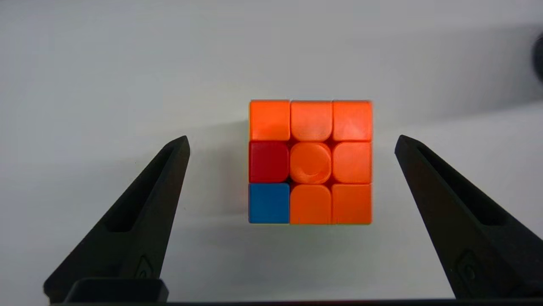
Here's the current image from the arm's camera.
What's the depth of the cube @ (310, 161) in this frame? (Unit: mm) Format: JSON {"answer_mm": 107}
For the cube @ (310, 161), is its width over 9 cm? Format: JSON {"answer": false}
